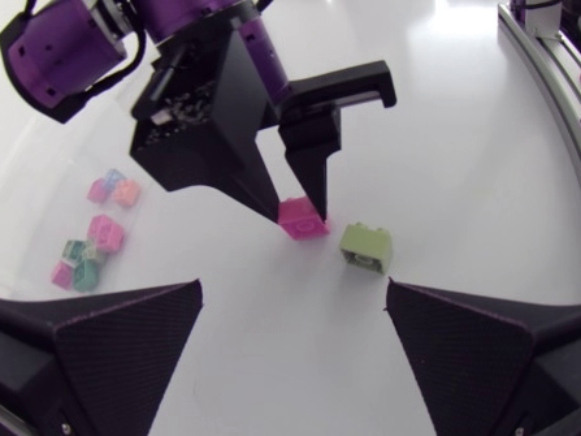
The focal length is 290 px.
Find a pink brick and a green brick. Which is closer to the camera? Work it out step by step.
Pink brick: at (300, 221), depth ≈ 22.1 cm
Green brick: at (364, 242), depth ≈ 18.9 cm
Comparison: 18.9 < 22.1
Closer to the camera: green brick
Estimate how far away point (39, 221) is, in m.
0.487
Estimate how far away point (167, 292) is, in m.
0.078
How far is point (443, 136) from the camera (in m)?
0.247
